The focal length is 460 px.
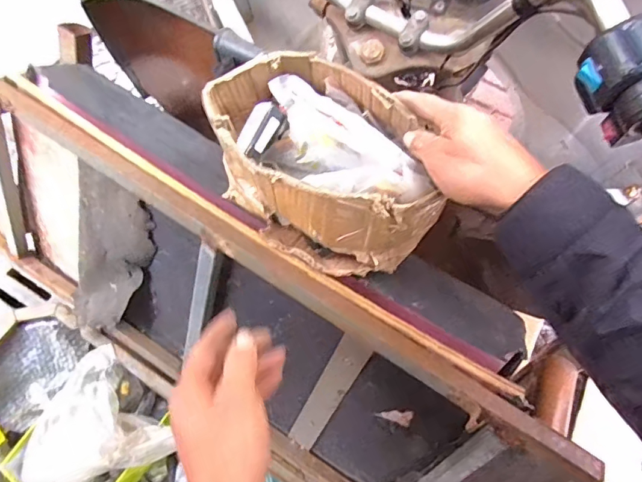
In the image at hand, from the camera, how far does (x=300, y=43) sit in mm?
1023

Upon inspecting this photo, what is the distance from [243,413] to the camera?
1.068 feet

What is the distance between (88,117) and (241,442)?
1.435 ft

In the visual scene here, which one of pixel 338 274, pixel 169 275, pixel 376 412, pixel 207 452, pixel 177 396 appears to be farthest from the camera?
pixel 169 275

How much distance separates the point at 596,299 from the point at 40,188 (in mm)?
685

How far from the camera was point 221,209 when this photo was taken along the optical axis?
0.493 meters

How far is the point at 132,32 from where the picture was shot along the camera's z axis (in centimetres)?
66.6

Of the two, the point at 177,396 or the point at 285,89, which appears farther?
the point at 285,89

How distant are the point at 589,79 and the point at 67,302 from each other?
728 millimetres

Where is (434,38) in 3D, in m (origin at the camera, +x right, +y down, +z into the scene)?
(0.135, -0.242, 0.546)

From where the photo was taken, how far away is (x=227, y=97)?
48.0 centimetres

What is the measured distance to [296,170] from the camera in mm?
449

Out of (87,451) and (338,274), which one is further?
(87,451)

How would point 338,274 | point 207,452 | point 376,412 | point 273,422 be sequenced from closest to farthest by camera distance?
point 207,452
point 338,274
point 376,412
point 273,422

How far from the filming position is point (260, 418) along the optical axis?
32.7 cm

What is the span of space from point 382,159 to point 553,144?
587 millimetres

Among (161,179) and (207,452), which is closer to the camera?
(207,452)

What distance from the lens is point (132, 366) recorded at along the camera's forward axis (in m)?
0.678

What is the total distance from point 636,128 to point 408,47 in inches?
11.84

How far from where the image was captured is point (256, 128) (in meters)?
0.427

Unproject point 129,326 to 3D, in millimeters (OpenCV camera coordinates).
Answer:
(-288, 128, 687)

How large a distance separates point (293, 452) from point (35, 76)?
615mm

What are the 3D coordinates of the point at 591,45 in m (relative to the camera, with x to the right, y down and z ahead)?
(0.206, -0.149, 0.348)
